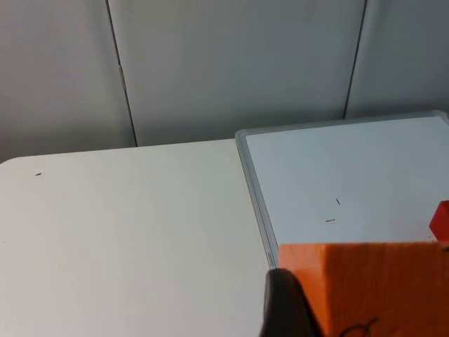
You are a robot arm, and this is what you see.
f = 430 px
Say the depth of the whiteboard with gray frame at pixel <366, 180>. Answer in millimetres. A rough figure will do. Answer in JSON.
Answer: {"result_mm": 678}
